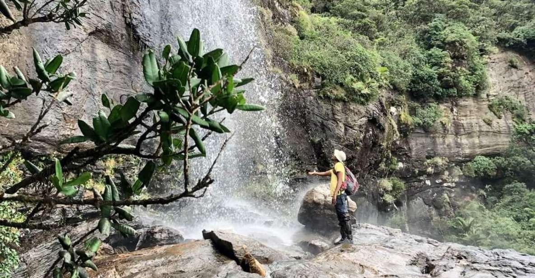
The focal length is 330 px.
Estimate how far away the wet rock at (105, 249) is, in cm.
512.9
